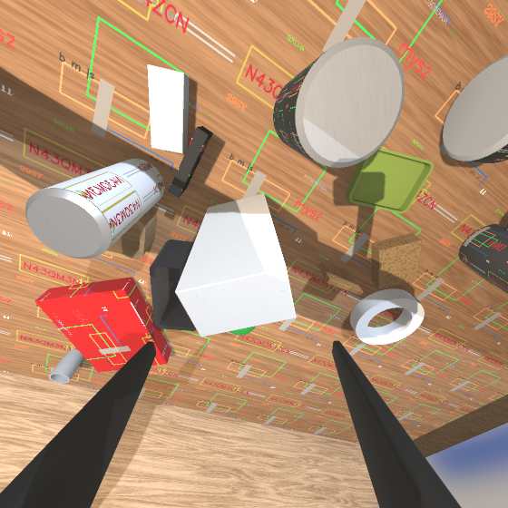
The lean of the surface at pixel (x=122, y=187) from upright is 0 deg.
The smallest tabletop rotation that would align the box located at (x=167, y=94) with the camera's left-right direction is 79 deg.
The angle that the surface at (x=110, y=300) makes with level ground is 0 deg.
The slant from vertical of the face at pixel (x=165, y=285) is 3 deg.
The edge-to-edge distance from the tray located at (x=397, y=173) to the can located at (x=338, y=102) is 0.05 m.
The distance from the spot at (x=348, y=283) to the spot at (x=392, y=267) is 0.07 m.
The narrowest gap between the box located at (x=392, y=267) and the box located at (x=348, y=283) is 0.03 m.
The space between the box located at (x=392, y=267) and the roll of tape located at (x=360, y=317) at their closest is 0.03 m.
